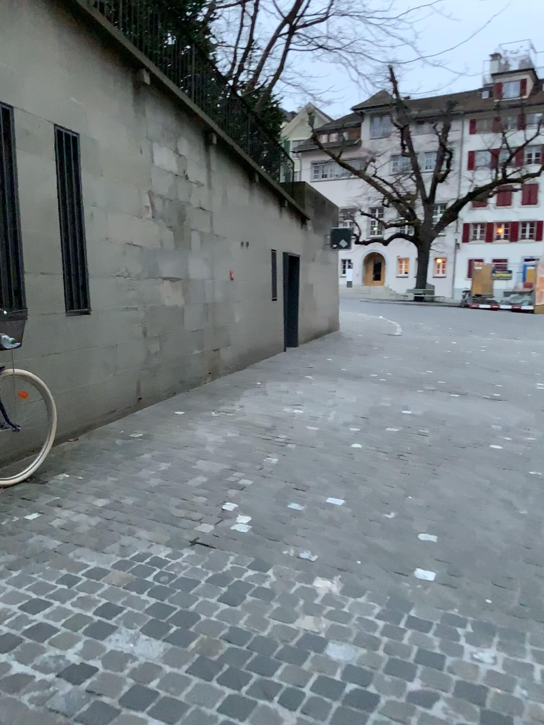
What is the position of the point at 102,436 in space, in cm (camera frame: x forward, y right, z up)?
(468, -132, -64)

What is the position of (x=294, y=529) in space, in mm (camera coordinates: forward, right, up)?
(3172, 126, -927)

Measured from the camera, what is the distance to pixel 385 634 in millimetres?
2271

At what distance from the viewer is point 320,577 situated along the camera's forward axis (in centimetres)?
268

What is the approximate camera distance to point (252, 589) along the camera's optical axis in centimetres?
255

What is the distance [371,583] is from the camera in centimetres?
266

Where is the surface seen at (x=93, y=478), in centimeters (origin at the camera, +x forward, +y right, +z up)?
(376, -111, -78)

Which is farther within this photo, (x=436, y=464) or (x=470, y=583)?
(x=436, y=464)

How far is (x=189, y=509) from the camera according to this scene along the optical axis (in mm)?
3350

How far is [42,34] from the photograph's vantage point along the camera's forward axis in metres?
4.47

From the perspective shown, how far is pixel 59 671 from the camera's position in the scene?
196cm

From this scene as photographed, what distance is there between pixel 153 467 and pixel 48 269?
1681 millimetres

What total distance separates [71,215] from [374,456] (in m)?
3.03

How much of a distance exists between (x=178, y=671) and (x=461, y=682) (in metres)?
0.95

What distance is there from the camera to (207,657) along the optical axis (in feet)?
6.78

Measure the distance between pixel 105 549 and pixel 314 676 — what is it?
1245 millimetres

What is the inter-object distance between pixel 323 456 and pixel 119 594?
233 centimetres

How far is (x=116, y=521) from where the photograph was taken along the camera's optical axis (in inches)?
124

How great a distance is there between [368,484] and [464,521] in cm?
71
